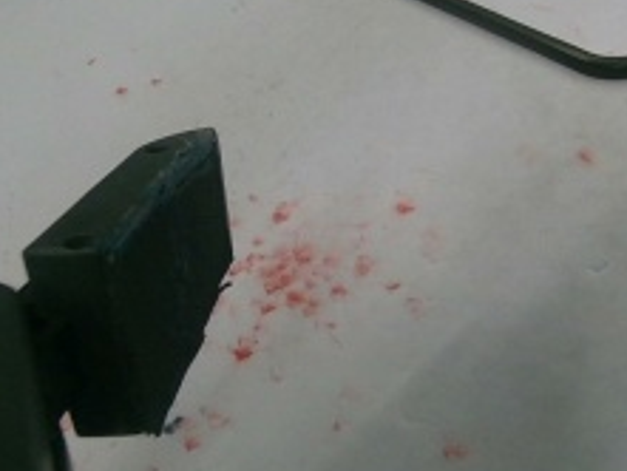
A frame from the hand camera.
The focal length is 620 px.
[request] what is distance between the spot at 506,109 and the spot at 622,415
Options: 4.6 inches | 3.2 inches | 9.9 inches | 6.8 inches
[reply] 3.2 inches
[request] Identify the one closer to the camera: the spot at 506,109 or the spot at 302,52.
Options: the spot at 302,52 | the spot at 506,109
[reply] the spot at 506,109
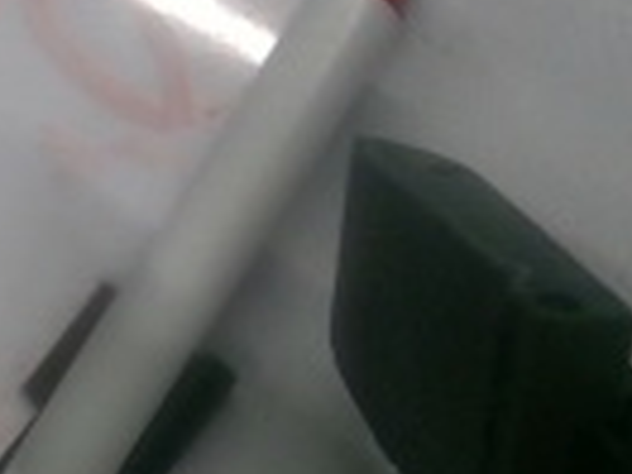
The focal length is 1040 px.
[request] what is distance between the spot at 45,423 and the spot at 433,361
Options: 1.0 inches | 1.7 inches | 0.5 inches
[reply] 1.7 inches
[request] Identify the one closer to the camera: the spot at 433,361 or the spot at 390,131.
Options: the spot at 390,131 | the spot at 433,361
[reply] the spot at 433,361
